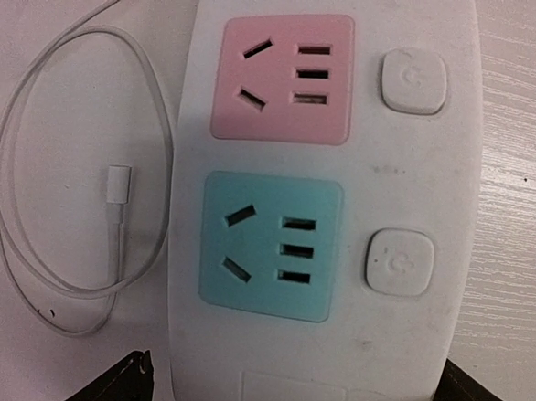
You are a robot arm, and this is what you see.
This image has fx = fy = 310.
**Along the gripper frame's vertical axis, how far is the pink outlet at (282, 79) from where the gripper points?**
Go 3.4 inches up.

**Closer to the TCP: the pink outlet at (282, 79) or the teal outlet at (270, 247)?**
The teal outlet is closer.

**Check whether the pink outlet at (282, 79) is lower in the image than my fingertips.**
No.

